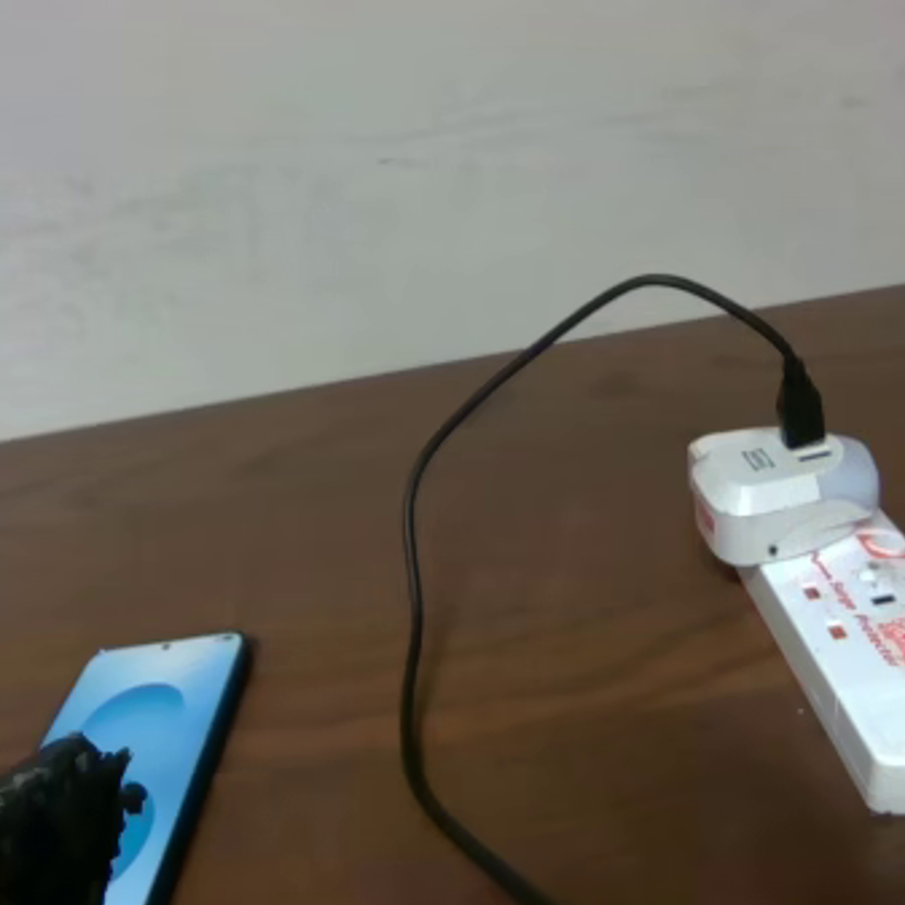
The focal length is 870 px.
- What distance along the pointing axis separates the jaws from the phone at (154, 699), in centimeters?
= 20.2
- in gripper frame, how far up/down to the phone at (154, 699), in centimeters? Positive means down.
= 15.0
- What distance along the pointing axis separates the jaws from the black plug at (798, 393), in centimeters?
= 25.1
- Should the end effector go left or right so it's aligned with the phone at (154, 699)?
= left
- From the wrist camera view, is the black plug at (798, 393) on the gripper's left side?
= No
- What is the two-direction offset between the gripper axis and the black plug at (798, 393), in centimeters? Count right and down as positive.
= [10.8, 3.9]
